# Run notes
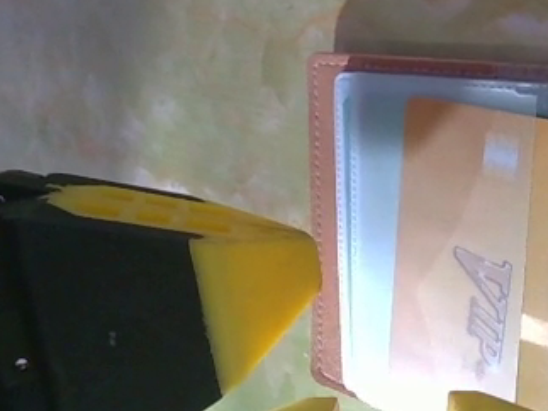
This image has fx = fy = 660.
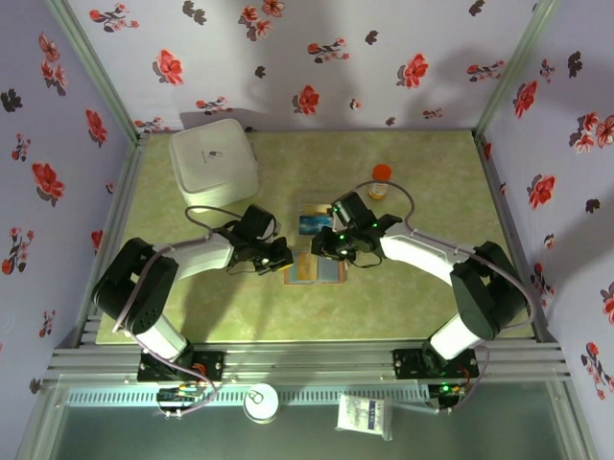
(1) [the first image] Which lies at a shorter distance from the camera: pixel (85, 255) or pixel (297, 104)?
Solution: pixel (85, 255)
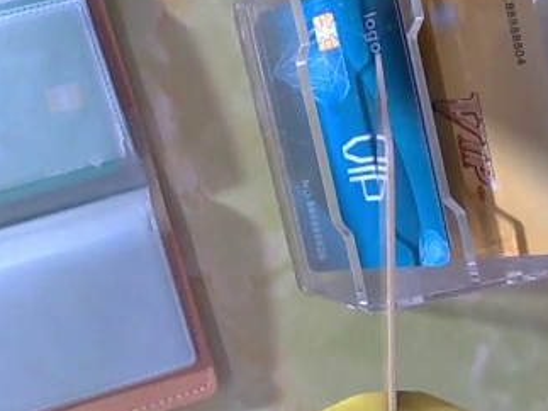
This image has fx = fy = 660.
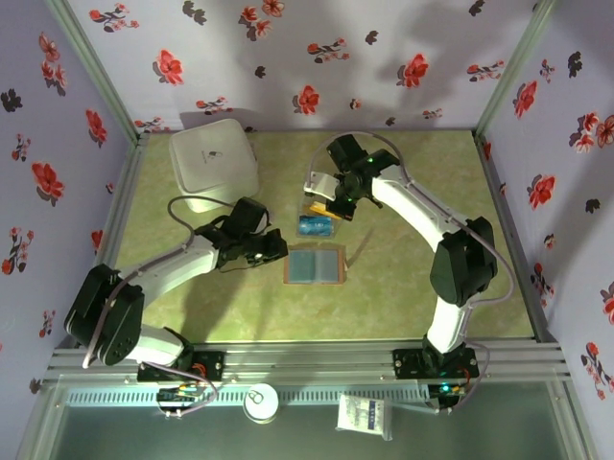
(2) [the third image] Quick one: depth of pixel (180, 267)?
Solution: 233 millimetres
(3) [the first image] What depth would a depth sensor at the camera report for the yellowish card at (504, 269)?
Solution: 149 millimetres
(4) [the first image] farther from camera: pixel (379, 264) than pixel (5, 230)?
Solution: yep
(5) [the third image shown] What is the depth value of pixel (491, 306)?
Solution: 239 millimetres
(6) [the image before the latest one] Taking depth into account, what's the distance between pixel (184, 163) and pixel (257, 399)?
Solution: 88 millimetres
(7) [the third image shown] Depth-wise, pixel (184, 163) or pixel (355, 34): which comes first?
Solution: pixel (355, 34)
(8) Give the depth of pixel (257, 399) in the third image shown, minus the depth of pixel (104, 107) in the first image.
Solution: -38 millimetres
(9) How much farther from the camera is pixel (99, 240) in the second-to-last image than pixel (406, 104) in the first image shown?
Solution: 66 millimetres
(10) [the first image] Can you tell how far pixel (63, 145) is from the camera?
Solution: 313 millimetres
